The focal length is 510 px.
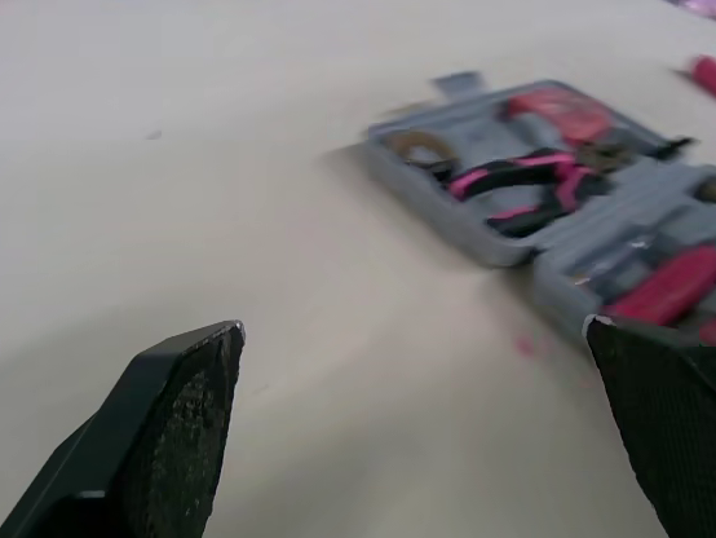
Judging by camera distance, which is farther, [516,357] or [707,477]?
[516,357]

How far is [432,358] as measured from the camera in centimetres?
19.2

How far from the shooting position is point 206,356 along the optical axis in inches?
3.20

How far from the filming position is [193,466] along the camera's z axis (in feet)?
0.237

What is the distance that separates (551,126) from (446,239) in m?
0.140

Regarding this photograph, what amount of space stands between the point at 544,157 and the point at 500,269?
0.095m

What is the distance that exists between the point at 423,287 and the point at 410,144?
9.7 centimetres

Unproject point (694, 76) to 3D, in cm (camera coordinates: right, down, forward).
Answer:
(31.9, -18.2, 47.5)

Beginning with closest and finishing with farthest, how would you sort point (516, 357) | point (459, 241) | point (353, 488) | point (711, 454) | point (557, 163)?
point (711, 454) → point (353, 488) → point (516, 357) → point (459, 241) → point (557, 163)

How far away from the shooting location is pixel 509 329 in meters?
0.207

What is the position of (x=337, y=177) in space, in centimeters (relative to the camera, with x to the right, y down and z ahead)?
(-1.0, -4.6, 26.2)

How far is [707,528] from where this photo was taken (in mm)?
65

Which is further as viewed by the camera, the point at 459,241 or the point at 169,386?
the point at 459,241

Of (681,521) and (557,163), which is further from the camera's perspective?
(557,163)

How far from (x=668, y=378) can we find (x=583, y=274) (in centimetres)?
15.8

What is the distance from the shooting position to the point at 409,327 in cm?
20.1

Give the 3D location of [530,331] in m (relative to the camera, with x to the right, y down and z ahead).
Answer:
(0.071, 0.026, 0.207)

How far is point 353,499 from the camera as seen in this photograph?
0.479 ft

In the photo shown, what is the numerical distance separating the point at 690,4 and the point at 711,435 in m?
1.123

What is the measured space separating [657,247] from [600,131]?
0.112m

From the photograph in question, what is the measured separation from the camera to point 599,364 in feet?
0.327

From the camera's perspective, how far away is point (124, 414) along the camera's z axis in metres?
0.062

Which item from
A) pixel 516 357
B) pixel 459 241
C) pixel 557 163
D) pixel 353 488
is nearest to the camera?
pixel 353 488
